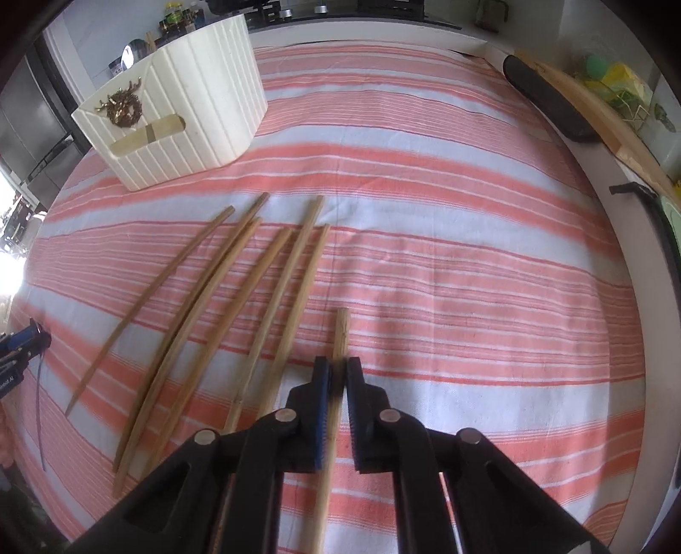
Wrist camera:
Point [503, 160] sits 17cm from the camera.
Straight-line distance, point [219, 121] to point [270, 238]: 11cm.
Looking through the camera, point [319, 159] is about 18cm away.
